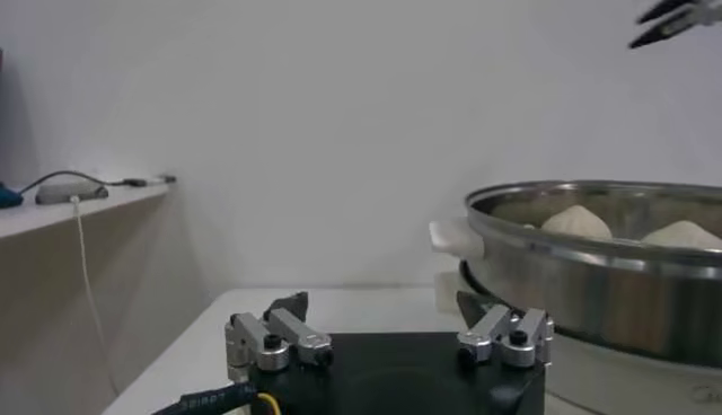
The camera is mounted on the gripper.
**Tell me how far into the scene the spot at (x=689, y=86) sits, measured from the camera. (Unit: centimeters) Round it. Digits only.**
59

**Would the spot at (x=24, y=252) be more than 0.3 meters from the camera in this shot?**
yes

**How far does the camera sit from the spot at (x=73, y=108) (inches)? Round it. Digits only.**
27

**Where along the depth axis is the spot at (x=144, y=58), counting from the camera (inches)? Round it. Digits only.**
25

